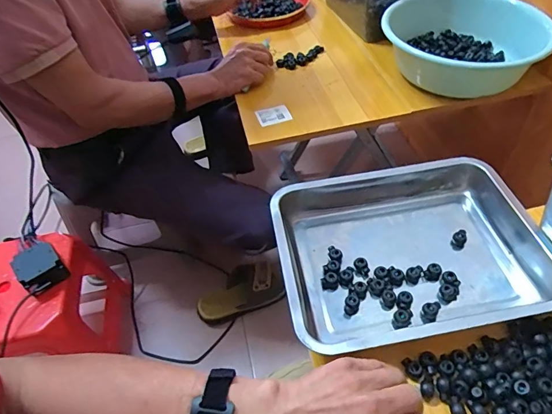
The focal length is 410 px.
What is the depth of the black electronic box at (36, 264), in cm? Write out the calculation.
Edge pixels: (25, 247), (49, 288)
True span ~ 8.9 cm
Apparent span = sqrt((49 - 25)**2 + (288 - 247)**2) = 48 px
Depth = focal length * true span / apparent span = 410 * 8.9 / 48 = 76.0 cm
